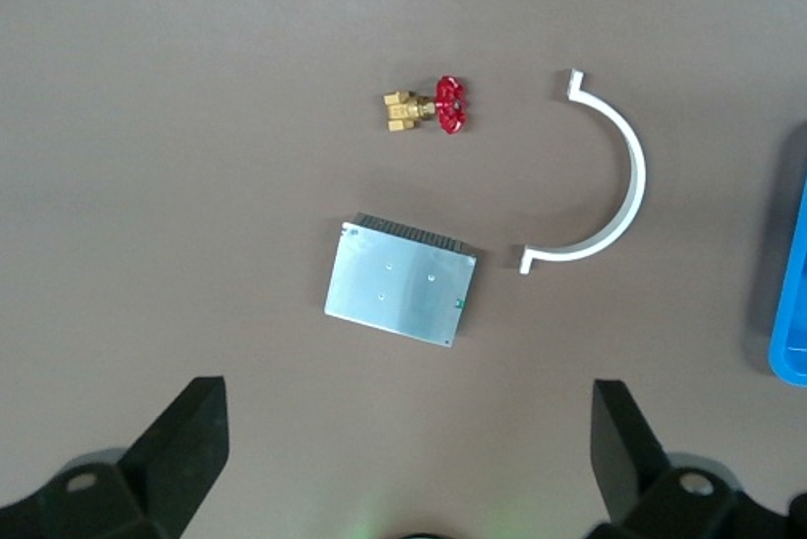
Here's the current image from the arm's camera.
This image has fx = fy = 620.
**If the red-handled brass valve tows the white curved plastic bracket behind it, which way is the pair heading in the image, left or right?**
left

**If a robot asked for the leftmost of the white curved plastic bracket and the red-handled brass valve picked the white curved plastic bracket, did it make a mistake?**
yes

